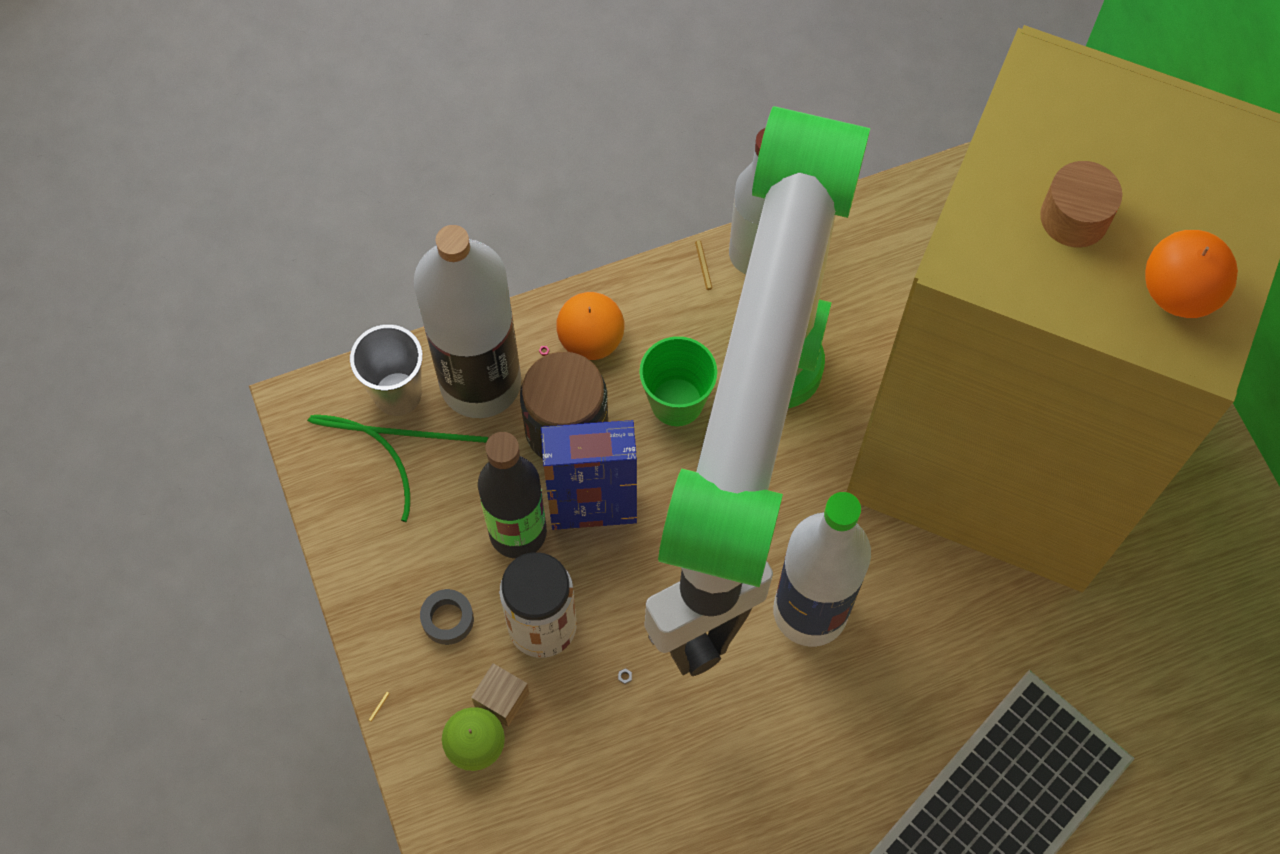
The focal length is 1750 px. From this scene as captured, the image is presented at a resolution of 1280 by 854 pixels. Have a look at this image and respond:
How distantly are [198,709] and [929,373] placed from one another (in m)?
1.425

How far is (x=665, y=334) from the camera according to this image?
1.889 meters

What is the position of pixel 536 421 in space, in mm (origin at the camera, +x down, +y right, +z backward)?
(-6, -104, -1751)

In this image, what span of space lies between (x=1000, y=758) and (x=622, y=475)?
45.9 cm

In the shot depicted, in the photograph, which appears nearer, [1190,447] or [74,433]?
[1190,447]

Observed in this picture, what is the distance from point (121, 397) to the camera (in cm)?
270.4

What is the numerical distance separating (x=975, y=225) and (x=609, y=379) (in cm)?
57.7

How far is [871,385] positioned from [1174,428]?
50.0 centimetres

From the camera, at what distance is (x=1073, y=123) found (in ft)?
4.673

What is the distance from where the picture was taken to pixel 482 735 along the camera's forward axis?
1.664m

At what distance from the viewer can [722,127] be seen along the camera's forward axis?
289.5 centimetres

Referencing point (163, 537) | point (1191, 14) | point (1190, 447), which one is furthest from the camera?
point (163, 537)

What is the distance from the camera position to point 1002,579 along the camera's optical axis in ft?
5.849

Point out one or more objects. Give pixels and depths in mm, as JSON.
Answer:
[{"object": "bottle", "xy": [822, 573], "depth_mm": 1569}, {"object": "cylinder", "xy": [701, 654], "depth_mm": 1588}]

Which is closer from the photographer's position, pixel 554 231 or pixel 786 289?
pixel 786 289

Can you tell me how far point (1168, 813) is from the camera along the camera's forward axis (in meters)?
1.692

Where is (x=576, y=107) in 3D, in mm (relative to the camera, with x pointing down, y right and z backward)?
(-532, -106, -2909)

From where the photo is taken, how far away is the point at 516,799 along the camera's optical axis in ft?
5.562
